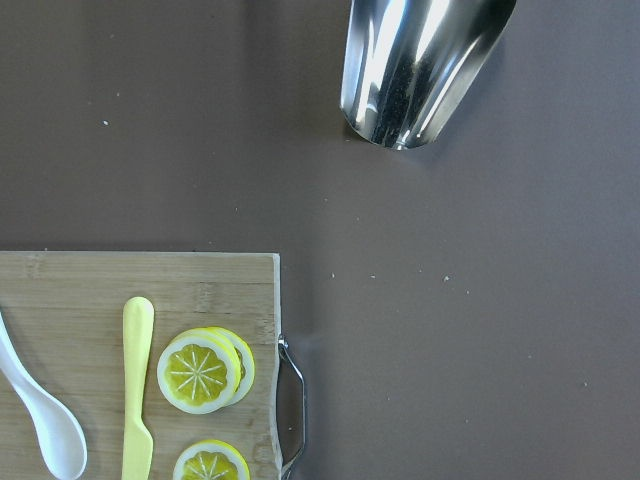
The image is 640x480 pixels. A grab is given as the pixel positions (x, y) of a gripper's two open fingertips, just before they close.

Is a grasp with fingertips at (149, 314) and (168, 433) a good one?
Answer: No

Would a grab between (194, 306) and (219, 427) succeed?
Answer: Yes

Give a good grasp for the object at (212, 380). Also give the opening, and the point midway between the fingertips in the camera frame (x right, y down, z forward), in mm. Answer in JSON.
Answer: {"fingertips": [[167, 326], [248, 412]], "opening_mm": 86, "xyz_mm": [-82, 95, 333]}

